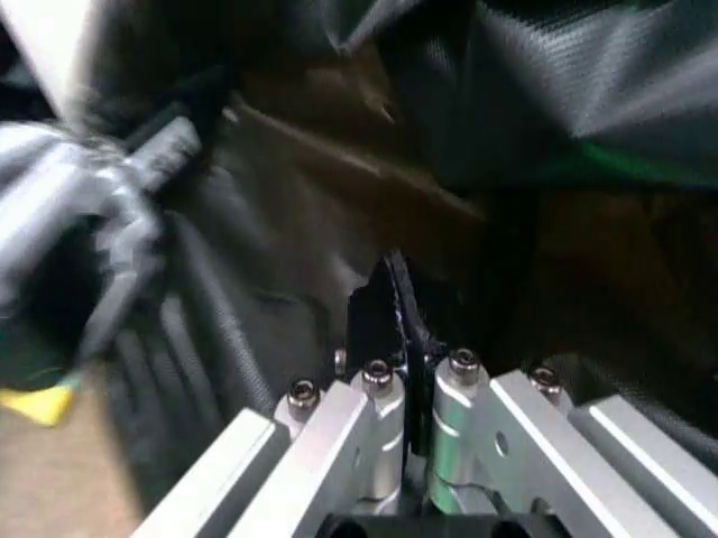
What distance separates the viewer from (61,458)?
1.574 ft

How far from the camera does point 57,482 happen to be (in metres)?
0.47

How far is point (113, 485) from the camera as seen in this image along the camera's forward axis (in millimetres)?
462

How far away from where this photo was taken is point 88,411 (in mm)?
507

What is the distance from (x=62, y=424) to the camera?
0.50 metres

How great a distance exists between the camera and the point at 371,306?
115 mm
